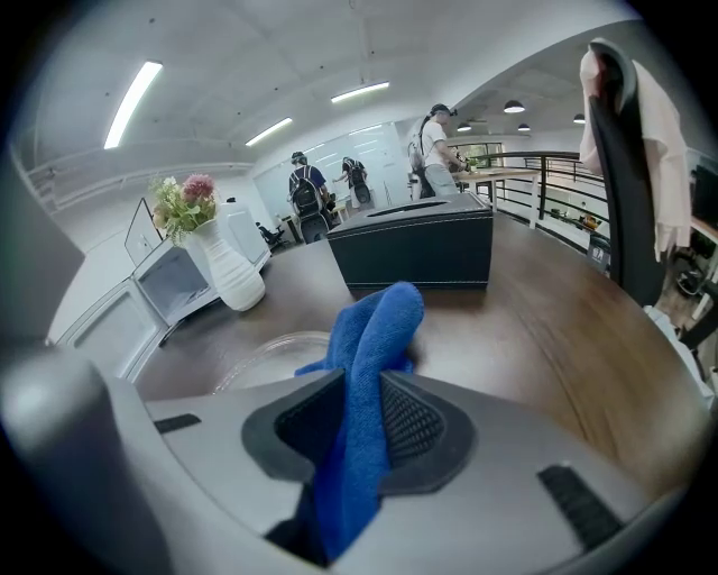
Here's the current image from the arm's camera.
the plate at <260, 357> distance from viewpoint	192 mm
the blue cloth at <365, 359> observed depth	104 mm
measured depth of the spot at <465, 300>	182 mm
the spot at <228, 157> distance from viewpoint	2967 mm
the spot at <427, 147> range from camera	1397 mm
